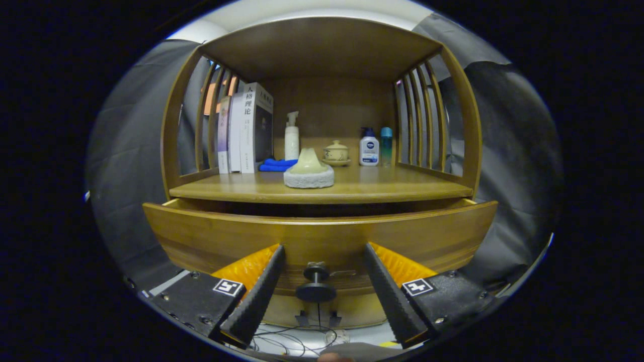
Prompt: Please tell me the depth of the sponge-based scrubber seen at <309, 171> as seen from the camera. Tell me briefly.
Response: 21.6 cm, roughly.

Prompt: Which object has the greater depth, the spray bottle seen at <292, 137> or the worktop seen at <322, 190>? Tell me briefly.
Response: The spray bottle is further.

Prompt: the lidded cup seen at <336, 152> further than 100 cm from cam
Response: no

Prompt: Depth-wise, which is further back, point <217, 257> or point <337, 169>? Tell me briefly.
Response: Point <337, 169> is the farther one.

